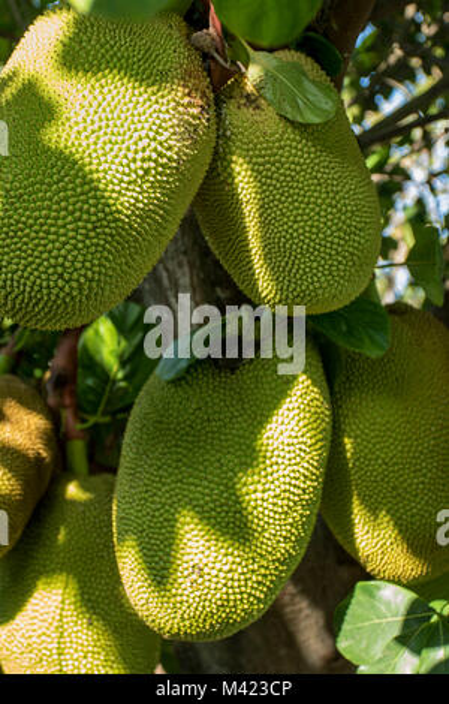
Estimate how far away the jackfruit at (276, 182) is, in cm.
78.1
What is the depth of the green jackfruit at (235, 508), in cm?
87.4
